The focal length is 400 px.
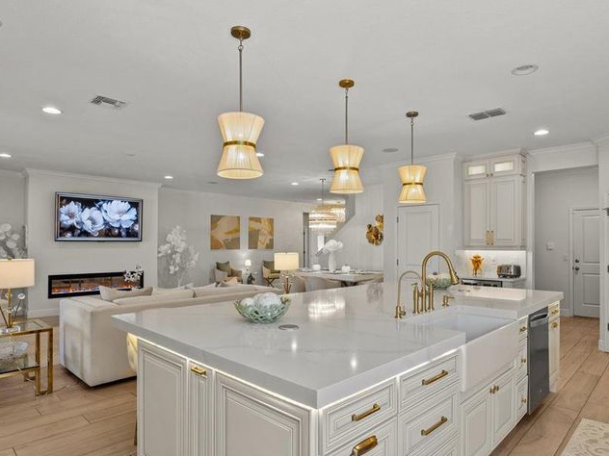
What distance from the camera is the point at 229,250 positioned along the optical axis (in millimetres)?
10865

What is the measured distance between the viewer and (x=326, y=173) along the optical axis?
7.44 metres

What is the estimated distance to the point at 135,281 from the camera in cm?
857

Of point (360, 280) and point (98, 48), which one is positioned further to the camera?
point (360, 280)

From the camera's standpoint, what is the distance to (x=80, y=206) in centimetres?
796

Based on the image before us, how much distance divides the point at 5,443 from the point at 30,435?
0.47 ft

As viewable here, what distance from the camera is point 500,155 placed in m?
5.66

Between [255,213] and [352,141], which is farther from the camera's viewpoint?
[255,213]

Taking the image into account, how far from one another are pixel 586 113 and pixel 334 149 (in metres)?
2.82

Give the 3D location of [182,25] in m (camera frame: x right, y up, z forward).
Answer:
(-0.72, 1.21, 2.49)

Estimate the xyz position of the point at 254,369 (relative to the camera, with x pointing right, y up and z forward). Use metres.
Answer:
(-0.17, -0.49, 1.35)

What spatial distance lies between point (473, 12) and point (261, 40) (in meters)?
1.29

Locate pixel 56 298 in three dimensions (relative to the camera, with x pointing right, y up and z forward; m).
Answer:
(-4.66, -1.35, 7.69)

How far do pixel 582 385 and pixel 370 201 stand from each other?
519 cm

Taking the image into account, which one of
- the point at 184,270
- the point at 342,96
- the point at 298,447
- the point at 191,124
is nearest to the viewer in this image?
the point at 298,447

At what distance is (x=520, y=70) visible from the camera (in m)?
3.01

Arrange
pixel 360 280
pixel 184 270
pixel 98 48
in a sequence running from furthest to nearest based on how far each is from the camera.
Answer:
pixel 184 270 > pixel 360 280 > pixel 98 48

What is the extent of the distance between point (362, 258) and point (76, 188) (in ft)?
19.0

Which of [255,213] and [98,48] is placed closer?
[98,48]

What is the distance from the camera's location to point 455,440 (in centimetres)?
187

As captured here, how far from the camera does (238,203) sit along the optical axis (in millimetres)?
11108

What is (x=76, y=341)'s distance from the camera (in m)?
3.94

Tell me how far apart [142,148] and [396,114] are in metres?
3.62
